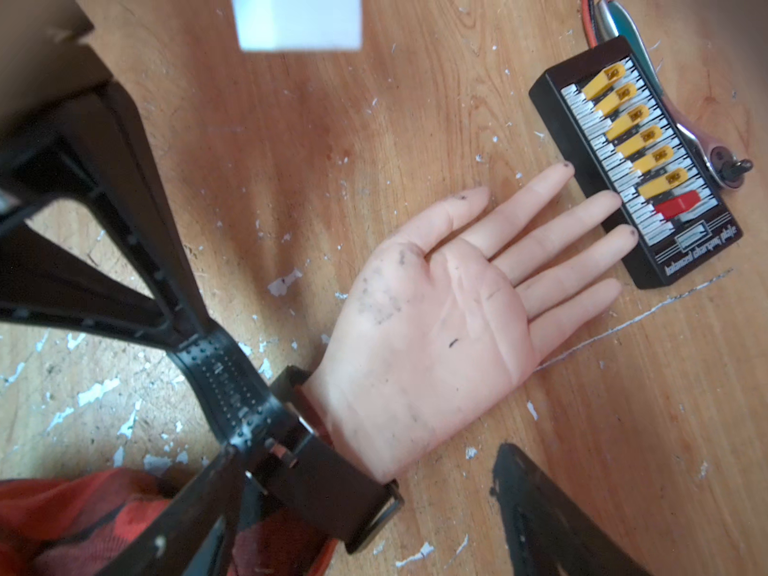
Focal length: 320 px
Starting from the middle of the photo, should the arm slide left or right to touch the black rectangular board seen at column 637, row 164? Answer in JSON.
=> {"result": "right"}
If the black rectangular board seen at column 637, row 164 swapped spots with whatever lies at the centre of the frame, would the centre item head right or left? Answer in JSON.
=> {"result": "right"}
